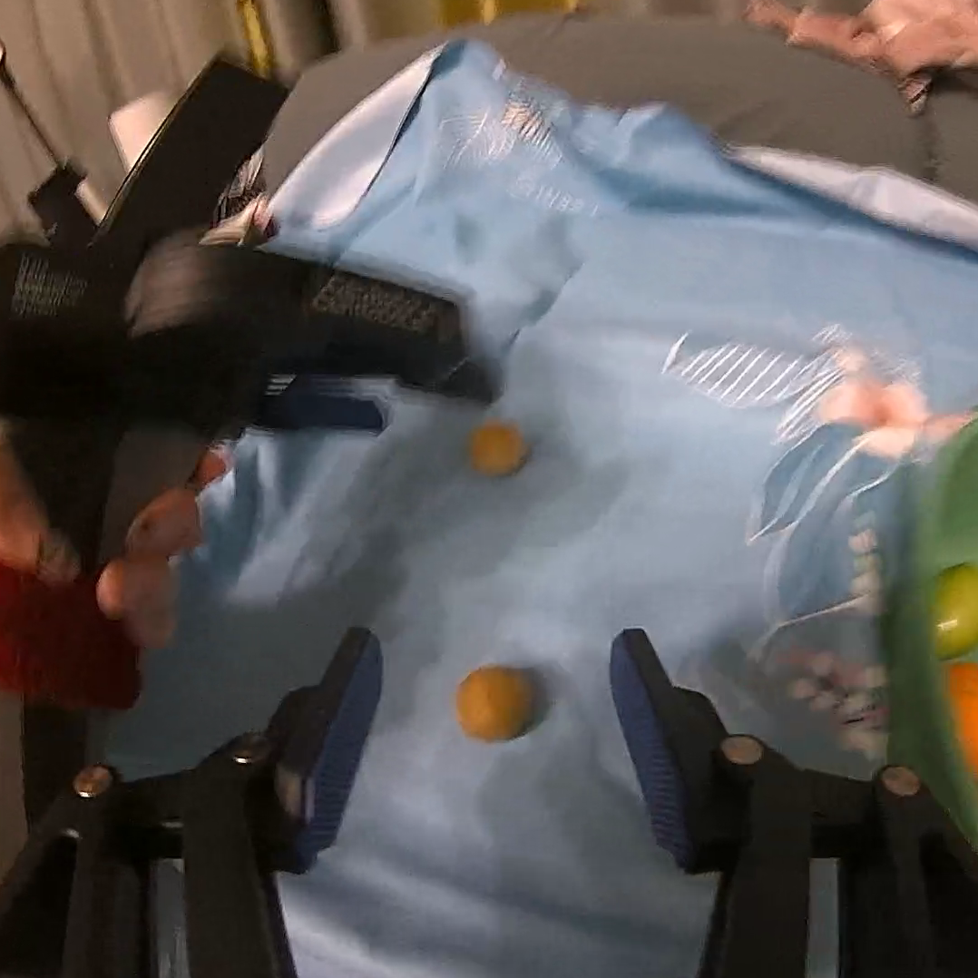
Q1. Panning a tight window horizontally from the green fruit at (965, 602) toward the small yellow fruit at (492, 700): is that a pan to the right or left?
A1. left

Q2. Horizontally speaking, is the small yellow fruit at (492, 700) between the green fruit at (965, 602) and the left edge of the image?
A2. yes

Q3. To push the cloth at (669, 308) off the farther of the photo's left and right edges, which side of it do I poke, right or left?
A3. right

